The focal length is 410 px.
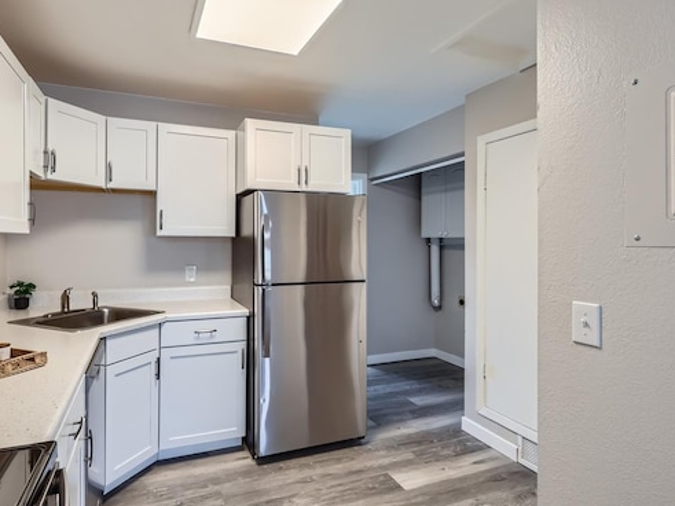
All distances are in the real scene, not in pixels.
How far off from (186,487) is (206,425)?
14.3 inches

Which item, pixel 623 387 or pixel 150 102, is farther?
pixel 150 102

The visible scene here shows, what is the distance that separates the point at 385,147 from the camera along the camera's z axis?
4170mm

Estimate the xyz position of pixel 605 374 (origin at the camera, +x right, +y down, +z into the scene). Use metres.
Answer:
(0.68, 0.31, 1.12)

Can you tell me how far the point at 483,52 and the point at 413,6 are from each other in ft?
2.23

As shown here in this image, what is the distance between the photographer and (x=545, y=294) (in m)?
1.29

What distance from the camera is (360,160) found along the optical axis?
178 inches

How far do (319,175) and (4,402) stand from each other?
2147 mm

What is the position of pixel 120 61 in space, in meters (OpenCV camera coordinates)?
(-1.27, -1.12, 2.25)

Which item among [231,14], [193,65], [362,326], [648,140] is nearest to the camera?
[648,140]

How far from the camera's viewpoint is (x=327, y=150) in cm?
282

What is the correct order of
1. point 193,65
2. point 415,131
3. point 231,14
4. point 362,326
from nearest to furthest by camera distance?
point 231,14, point 193,65, point 362,326, point 415,131

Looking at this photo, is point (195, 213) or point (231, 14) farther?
point (195, 213)

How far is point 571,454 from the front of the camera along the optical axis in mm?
1211

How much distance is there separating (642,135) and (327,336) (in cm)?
194

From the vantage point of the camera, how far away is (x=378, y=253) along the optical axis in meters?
4.65

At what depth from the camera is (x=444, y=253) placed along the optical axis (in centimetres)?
488

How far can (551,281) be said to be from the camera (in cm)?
126

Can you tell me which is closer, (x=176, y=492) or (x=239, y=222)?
(x=176, y=492)

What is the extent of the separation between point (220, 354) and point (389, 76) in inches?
80.8

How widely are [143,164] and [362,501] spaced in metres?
2.34

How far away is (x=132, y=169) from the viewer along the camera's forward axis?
8.18 ft

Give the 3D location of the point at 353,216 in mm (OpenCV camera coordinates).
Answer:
(96, -240, 2681)
